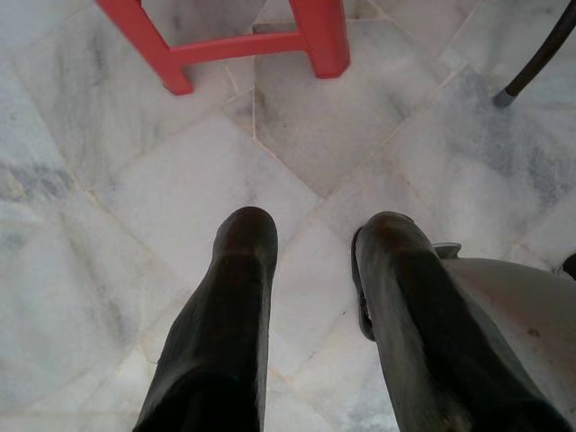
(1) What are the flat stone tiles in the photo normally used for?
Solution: Covering a floor
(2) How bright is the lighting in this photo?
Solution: The lighting is fairly dim and soft, with the gripper's fingers looking especially dark.
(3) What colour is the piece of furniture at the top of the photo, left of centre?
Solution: It is red.
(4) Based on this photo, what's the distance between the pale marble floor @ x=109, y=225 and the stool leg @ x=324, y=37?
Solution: 51.4 cm
